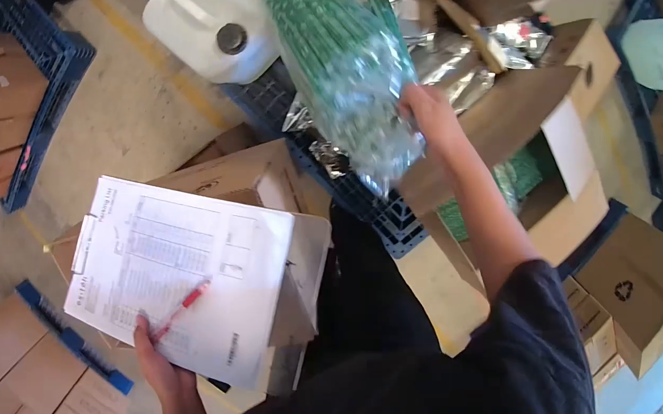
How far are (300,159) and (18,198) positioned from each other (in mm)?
1555

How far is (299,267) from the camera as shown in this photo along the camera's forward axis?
58.0 centimetres

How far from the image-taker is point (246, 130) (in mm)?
1119

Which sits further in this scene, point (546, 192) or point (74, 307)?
point (546, 192)

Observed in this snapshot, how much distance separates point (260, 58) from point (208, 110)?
0.53 metres

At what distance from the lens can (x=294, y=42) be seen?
333 mm

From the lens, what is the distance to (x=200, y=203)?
15.22 inches

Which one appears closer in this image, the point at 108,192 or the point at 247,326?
the point at 247,326

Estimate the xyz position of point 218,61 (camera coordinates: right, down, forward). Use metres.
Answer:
(-0.223, -0.296, 0.585)

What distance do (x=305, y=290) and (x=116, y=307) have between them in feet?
1.10

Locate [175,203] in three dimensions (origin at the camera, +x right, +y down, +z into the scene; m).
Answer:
(-0.199, -0.002, 0.385)

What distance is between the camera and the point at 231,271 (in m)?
0.37

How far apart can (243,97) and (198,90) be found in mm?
227

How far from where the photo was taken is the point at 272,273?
365 millimetres

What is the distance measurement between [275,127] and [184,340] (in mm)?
804

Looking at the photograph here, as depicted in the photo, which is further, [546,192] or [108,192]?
[546,192]

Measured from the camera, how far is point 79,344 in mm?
1520

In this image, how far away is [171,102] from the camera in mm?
1117

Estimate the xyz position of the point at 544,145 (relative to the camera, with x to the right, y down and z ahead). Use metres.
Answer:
(0.577, -0.149, 0.723)

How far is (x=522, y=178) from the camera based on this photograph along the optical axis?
770 mm

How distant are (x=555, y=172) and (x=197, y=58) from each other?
0.93 m
